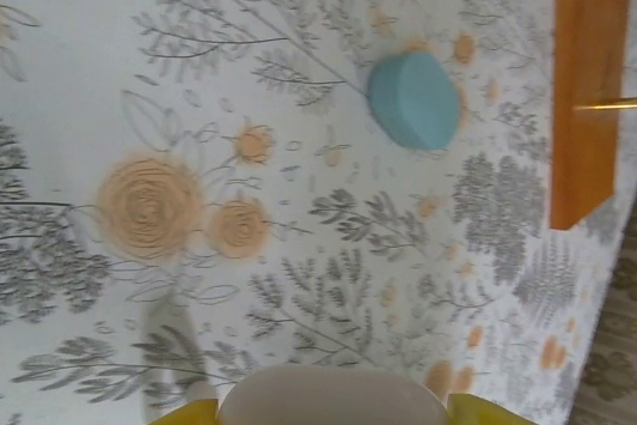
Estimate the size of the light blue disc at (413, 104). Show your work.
Physical span ≈ 5.3 cm
Edge pixels: (413, 52), (413, 149)
Apparent span = 149 - 52 = 97 px
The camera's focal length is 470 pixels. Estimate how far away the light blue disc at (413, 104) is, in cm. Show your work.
Distance = focal length * physical span / apparent span = 470 * 5.3 / 97 = 25.7 cm
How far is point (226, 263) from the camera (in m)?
0.212
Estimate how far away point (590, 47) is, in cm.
39.6
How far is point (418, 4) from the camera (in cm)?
26.5
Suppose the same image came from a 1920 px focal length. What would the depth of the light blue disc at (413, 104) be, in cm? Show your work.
Distance = focal length * physical span / apparent span = 1920 * 5.3 / 97 = 104.9 cm
